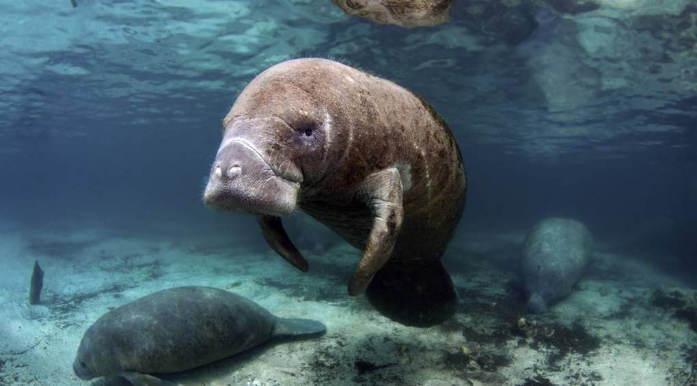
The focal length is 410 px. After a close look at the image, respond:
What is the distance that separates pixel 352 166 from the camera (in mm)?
2527

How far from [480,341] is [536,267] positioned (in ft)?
15.4

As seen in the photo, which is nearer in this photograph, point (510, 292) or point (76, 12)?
point (510, 292)

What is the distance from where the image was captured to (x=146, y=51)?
16797mm

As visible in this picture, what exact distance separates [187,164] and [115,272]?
227 feet

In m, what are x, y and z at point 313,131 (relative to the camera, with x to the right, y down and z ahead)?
(-0.20, -0.34, 2.26)

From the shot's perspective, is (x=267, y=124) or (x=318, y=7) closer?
(x=267, y=124)

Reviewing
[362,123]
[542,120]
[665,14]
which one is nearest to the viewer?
[362,123]

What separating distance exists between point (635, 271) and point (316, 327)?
13.6 metres

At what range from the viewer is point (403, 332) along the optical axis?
5.89 m

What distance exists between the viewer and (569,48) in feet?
43.0

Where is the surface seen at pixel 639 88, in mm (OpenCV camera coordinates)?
(11549, -4129, 16125)

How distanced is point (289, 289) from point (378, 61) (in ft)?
35.1

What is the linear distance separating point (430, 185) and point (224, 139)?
172cm

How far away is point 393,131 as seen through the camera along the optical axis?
276 centimetres

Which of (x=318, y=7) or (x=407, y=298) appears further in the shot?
(x=318, y=7)

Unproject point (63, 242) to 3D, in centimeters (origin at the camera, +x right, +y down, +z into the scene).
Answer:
(-1354, 235, 1931)

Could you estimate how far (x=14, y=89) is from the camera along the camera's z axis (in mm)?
20484

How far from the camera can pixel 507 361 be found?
207 inches

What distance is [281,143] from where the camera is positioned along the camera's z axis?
2.07 metres

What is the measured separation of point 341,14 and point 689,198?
70.5 metres

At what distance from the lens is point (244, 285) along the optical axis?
32.5 ft

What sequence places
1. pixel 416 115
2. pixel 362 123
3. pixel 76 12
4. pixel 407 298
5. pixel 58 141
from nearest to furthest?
pixel 362 123 < pixel 416 115 < pixel 407 298 < pixel 76 12 < pixel 58 141
